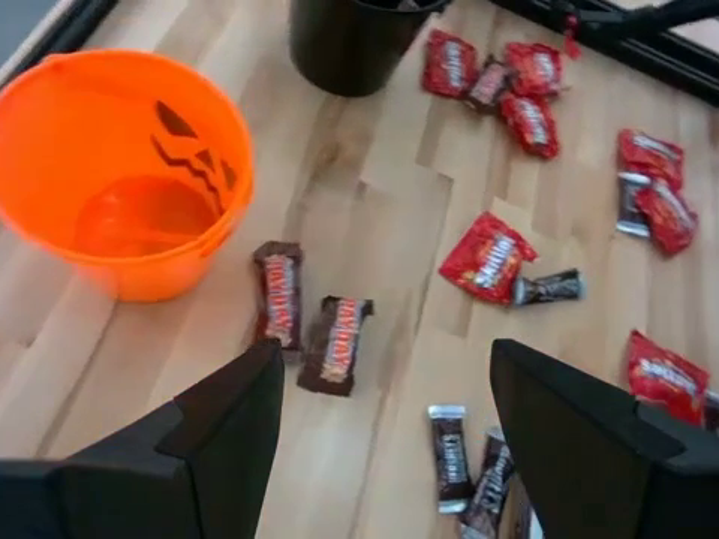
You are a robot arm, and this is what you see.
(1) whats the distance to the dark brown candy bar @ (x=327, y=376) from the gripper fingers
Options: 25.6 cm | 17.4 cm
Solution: 25.6 cm
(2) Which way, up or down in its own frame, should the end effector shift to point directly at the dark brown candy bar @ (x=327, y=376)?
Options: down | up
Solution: down
